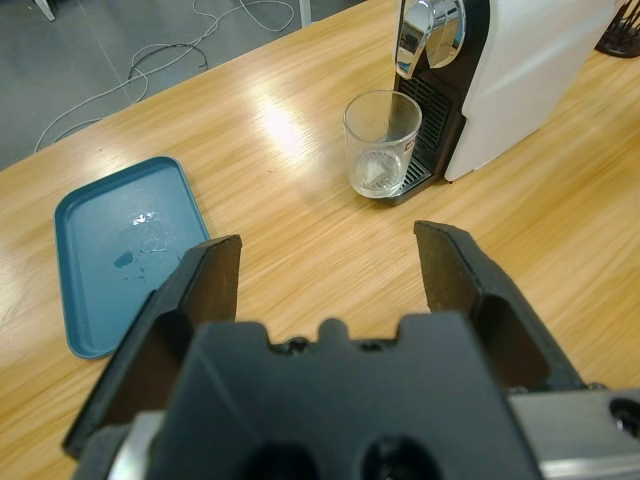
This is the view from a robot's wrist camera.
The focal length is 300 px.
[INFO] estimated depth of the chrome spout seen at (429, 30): 22 cm
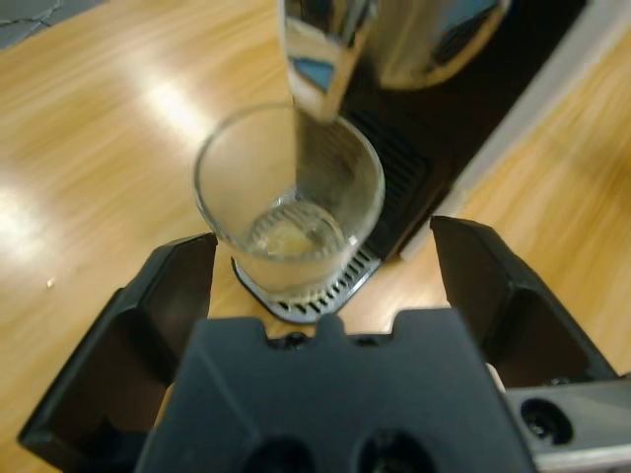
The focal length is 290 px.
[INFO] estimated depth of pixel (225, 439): 4 cm
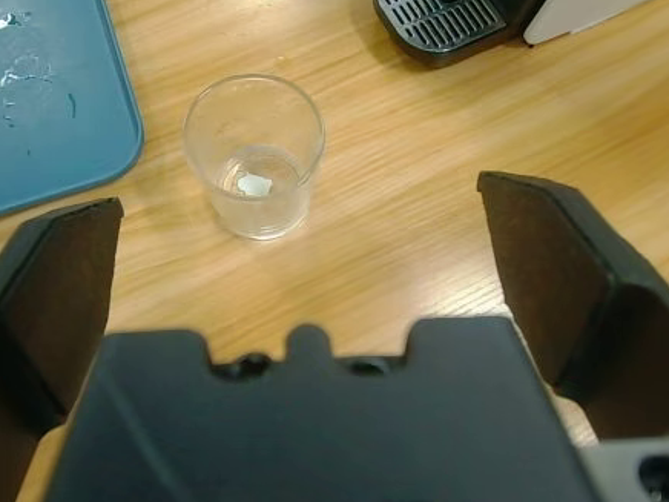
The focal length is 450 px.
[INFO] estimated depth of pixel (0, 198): 28 cm
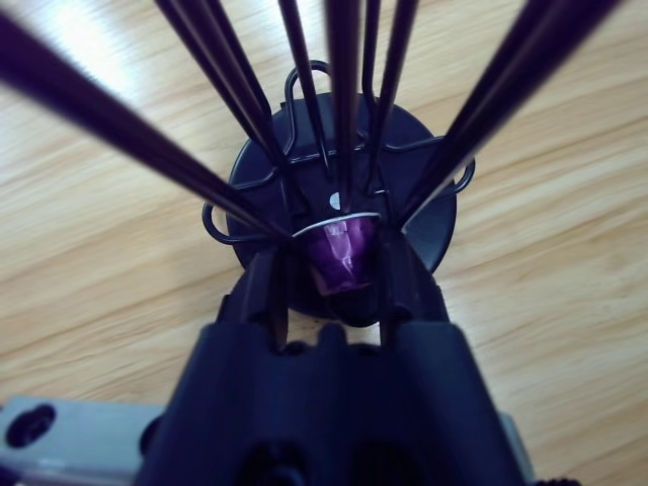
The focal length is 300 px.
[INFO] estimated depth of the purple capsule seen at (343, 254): 10 cm
